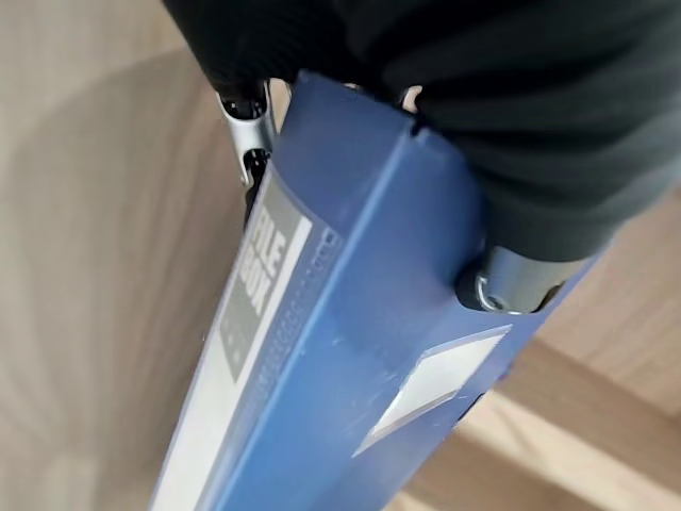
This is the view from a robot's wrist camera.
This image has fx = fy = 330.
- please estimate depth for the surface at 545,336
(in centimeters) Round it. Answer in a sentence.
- Along the camera's viewing axis, the surface at 545,336 is 69 centimeters out.
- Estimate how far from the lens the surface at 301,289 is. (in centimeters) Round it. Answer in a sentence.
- The depth of the surface at 301,289 is 9 centimeters.
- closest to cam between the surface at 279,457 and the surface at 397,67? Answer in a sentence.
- In this photo, of the surface at 279,457 and the surface at 397,67, the one closer to the camera is the surface at 397,67.
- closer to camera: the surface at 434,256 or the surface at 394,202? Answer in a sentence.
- Of the surface at 434,256 and the surface at 394,202, the lower depth value goes to the surface at 394,202.
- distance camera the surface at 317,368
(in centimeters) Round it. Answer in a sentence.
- Relative to the camera, the surface at 317,368 sits at a depth of 10 centimeters.
